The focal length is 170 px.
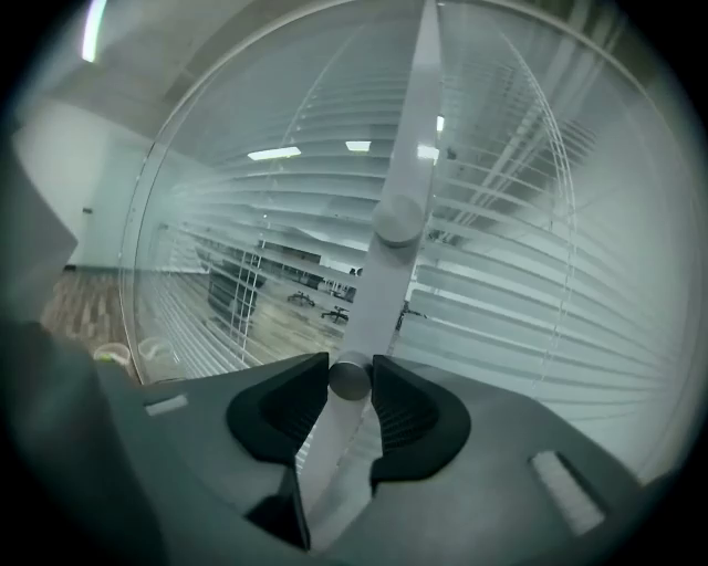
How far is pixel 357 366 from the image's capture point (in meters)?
0.10

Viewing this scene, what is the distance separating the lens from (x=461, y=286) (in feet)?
0.42

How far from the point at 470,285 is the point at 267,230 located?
0.740ft

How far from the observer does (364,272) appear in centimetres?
11.4

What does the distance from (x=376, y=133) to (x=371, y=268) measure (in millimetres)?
153

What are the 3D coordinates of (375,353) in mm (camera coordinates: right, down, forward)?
(15, 54, 116)

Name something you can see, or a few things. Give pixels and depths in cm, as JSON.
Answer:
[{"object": "white upright frame post", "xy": [415, 134], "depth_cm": 10.3}]

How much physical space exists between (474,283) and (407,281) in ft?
0.23

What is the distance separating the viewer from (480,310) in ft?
0.40

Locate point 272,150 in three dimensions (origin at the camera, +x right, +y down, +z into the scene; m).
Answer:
(-0.116, -0.181, 0.187)

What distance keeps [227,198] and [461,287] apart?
342mm

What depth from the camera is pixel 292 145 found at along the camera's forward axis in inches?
6.96

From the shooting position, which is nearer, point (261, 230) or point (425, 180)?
point (425, 180)

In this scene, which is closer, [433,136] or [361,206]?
[433,136]

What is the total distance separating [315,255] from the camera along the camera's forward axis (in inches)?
6.56

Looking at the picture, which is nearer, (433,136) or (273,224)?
(433,136)

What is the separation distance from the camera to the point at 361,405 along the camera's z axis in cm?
12.3

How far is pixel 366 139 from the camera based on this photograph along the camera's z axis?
0.15m
